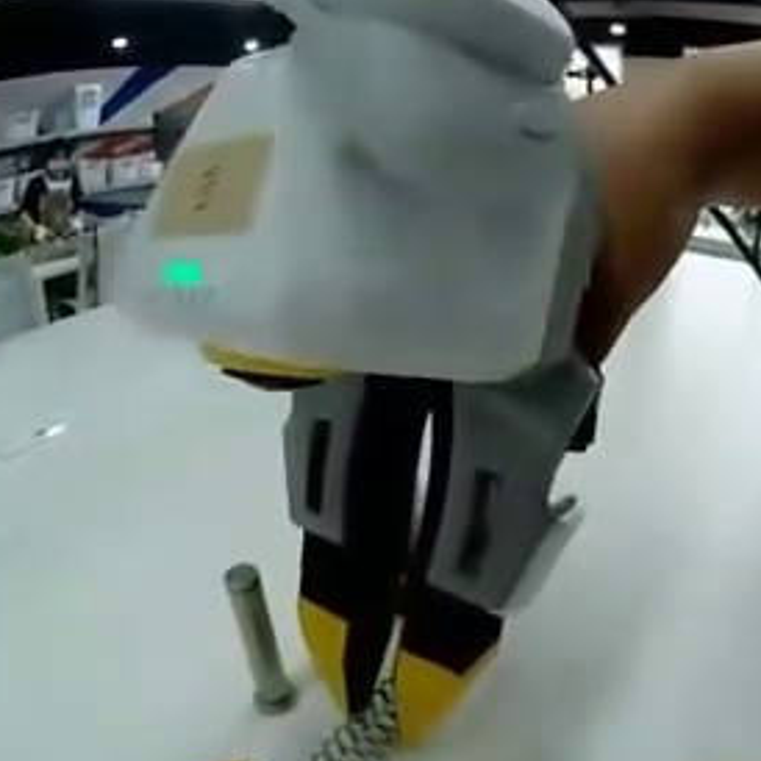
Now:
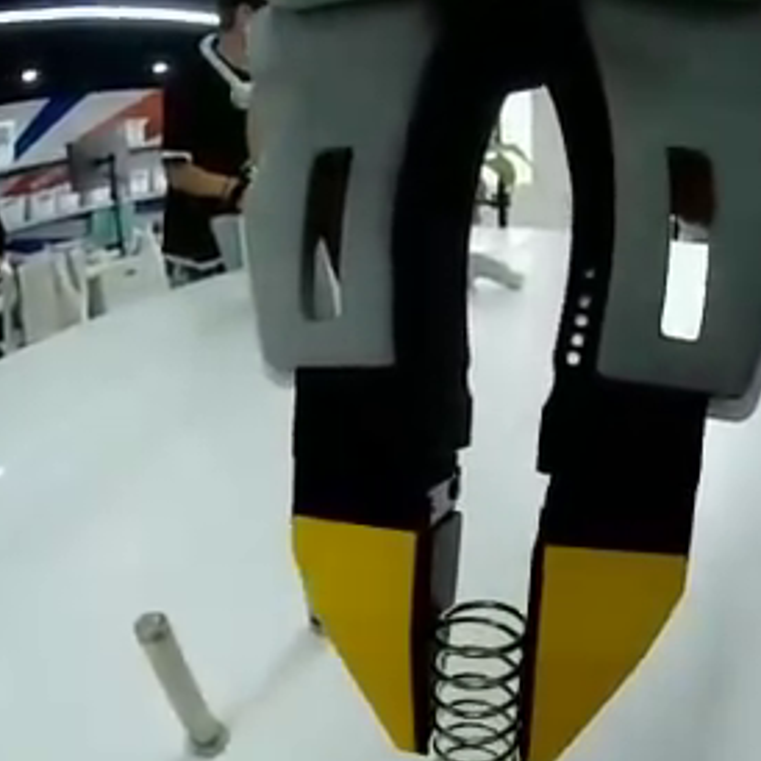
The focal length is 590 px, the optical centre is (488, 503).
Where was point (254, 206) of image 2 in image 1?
moved
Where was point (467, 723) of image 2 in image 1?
moved
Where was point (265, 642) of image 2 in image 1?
hidden
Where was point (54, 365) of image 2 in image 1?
[132, 326]
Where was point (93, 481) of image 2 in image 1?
[170, 441]
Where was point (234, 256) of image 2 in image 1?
hidden
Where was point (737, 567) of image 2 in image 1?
out of view
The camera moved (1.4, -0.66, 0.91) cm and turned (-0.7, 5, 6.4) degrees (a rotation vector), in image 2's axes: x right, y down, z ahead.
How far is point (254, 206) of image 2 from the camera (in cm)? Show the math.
Same point in image 1: it moved, so can't triangulate
Estimated depth ~ 7.5 cm
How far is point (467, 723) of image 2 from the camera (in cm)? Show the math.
Same point in image 1: it moved, so can't triangulate
Estimated depth ~ 9.6 cm
